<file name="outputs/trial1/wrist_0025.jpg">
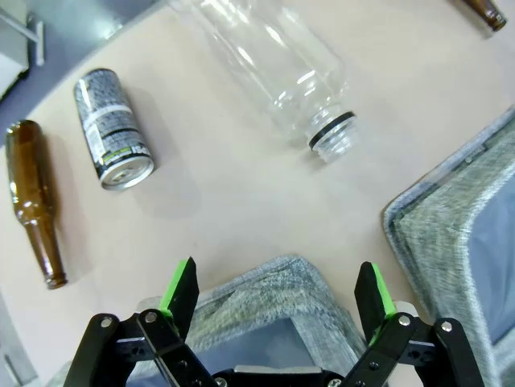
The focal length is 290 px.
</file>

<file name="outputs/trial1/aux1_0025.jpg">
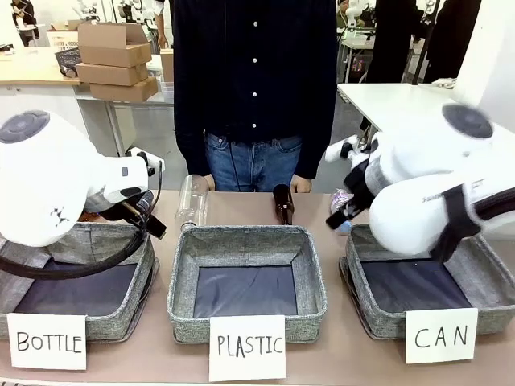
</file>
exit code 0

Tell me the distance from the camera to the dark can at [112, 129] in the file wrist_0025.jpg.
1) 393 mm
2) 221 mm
2)
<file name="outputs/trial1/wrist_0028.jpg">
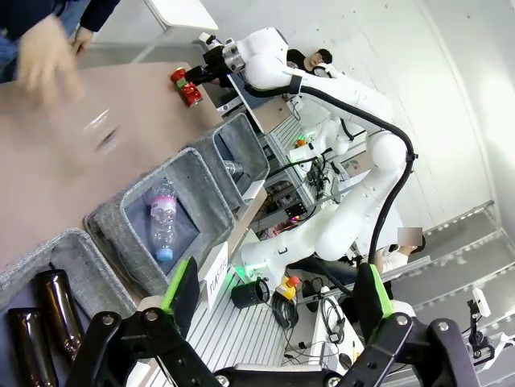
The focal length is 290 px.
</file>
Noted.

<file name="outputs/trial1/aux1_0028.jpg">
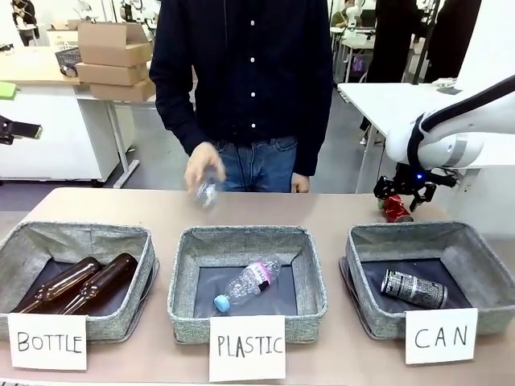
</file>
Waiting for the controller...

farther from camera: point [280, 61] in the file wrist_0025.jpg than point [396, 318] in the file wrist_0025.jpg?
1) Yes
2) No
1)
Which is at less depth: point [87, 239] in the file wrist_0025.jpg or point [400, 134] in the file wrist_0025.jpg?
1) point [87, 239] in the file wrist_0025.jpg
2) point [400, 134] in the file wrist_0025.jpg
2)
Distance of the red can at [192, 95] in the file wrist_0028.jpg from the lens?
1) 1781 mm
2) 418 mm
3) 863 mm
3)
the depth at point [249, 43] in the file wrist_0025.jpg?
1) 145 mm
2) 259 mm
2)
